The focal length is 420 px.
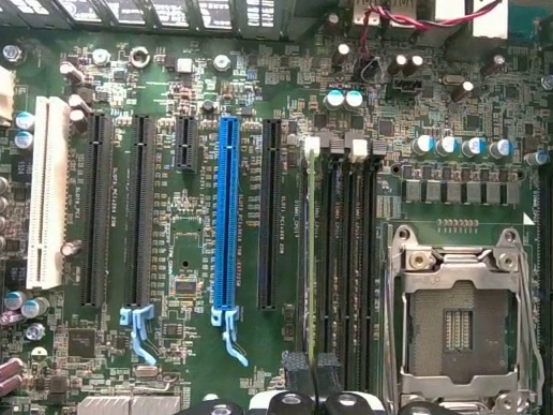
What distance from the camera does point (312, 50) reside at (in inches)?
8.36

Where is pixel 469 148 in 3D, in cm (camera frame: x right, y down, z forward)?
(9.6, -2.9, 20.7)

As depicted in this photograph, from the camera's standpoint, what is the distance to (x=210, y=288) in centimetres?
20.4

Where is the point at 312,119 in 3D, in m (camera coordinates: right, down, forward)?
(0.018, -0.044, 0.210)

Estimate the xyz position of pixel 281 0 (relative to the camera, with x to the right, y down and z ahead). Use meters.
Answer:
(0.002, -0.086, 0.176)

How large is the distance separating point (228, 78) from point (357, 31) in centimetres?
6.7

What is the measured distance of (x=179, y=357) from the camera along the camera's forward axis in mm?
202

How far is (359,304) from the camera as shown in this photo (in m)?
0.20

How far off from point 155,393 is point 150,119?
5.07 inches

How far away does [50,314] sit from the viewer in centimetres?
20.0

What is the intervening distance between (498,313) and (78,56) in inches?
9.59

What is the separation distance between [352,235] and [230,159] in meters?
0.07

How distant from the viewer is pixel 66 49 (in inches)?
8.15

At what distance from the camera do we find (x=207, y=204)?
0.21 m

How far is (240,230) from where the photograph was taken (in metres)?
0.21

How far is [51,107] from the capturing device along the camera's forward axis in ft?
0.63

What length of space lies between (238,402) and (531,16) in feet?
0.79

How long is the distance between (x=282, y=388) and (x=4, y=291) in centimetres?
13.7
